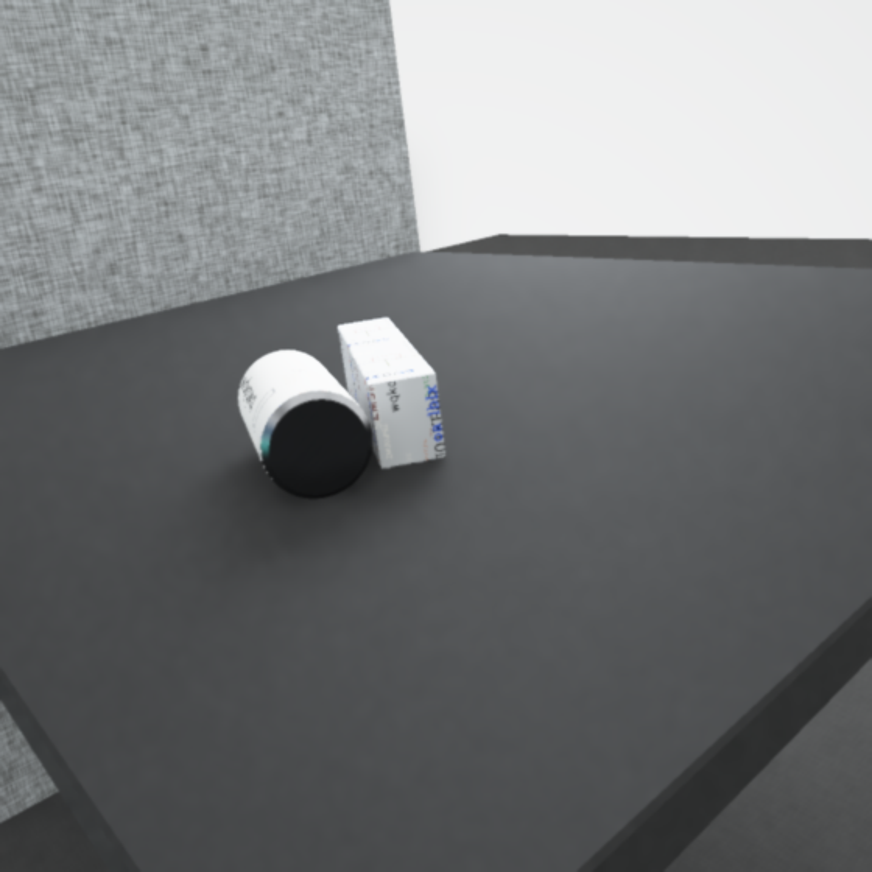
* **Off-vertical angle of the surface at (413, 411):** 0°
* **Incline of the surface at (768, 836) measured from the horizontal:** 0°
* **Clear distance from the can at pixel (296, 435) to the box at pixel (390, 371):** 7 millimetres
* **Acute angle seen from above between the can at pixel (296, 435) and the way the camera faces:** 16°
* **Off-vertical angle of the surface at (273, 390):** 61°
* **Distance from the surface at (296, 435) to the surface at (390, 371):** 85 millimetres
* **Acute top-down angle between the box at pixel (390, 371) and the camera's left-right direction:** 78°
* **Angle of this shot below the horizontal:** 20°
